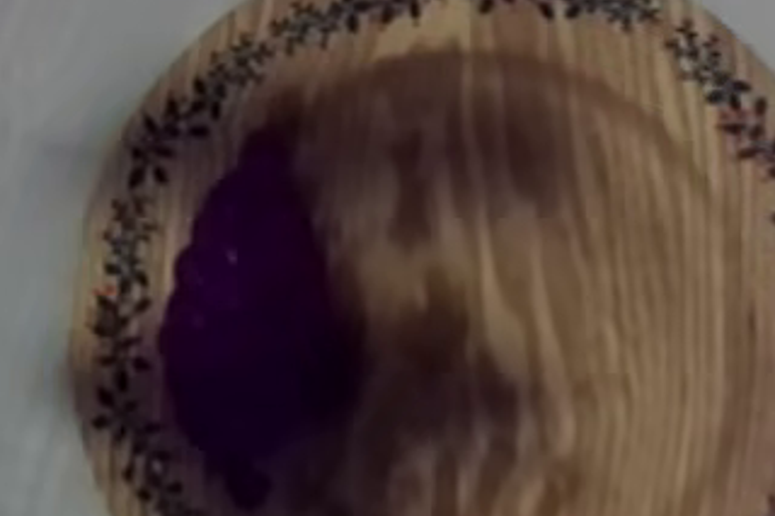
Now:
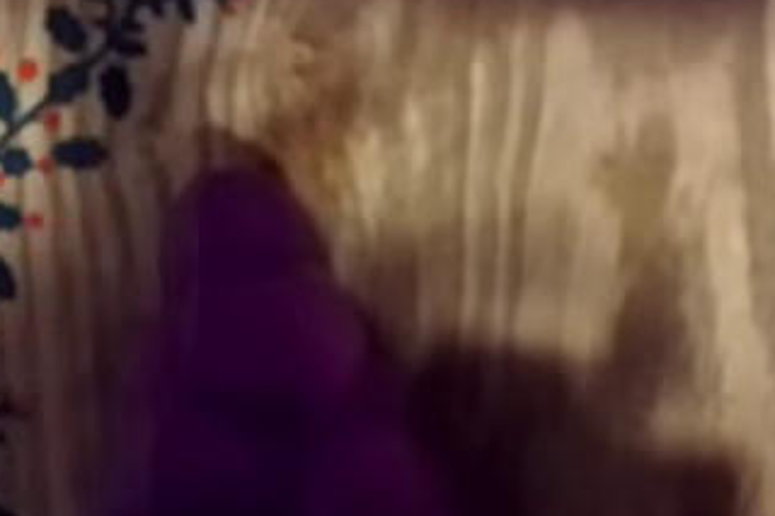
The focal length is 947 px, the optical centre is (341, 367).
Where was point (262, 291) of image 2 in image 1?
[255, 164]
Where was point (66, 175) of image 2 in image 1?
[192, 140]
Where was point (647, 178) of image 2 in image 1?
[409, 152]
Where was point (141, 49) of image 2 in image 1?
[225, 97]
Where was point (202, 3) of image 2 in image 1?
[249, 82]
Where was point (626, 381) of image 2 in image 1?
[400, 232]
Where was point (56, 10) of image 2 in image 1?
[196, 81]
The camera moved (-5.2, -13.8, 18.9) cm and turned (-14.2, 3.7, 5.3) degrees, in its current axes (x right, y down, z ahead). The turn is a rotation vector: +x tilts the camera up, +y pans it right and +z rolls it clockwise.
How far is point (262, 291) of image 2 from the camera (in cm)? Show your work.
Match in image 1: (255, 164)
Lens distortion: small
Corrected for the turn = (255, 164) rotated by (14.2, -3.7, -5.3) degrees = (150, -91)
Disparity in y = -91 - 291 = -382 px
Pixels from centre = -91 - 367 = -458 px
Depth = (focal length × move down - pixels from centre × move ahead) / disparity = (947 × (-13.8) - (-458) × 18.9) / (-382) = (-13068.6 - (-8656.2)) / (-382) = -4412.4 / (-382) = 11.6 cm
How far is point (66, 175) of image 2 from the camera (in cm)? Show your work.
Match in image 1: (192, 140)
Lens distortion: too large to triangulate
Estimated depth ≈ 13.0 cm
